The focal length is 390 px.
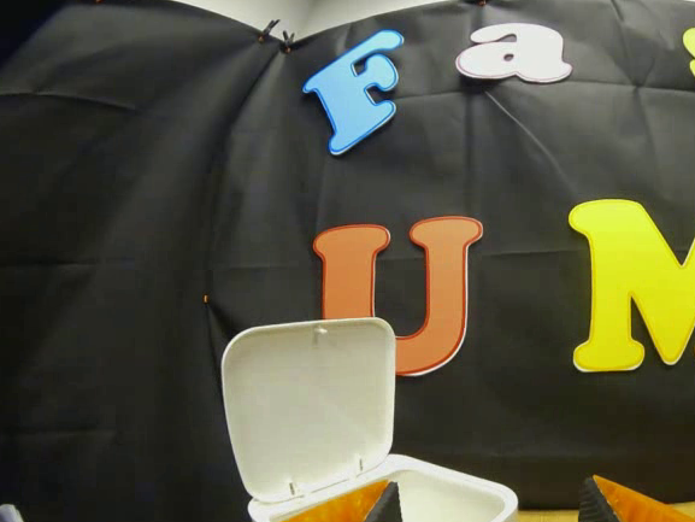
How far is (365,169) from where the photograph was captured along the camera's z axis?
0.718 metres

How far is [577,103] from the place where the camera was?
0.541m

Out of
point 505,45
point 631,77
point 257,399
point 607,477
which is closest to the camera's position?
point 257,399

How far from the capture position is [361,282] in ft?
2.159

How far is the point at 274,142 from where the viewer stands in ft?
2.760

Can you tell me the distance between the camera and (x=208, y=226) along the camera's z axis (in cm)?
82.2

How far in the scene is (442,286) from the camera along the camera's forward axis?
0.582m

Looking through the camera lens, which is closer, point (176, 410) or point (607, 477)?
point (607, 477)

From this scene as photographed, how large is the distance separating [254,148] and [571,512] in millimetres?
1071

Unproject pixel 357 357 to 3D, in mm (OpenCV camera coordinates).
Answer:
(7, 106, 371)

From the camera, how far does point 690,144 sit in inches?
16.81

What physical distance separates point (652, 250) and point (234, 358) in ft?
1.807

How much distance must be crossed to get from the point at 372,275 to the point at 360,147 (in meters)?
0.293

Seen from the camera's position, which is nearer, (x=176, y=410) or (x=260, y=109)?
(x=176, y=410)

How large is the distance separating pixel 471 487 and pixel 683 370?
38.7 centimetres

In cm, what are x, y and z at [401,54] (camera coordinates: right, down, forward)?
(6.5, -52.5, 75.4)

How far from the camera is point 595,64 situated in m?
0.541

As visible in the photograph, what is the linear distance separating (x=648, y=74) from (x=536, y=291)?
53.8 cm

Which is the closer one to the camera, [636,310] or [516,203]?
[636,310]

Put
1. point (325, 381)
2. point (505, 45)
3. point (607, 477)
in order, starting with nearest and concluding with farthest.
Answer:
point (325, 381)
point (607, 477)
point (505, 45)

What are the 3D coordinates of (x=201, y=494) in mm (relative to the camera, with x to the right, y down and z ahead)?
(-374, 511, 651)

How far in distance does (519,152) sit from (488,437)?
20.91 inches

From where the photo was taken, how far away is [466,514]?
0.288 meters
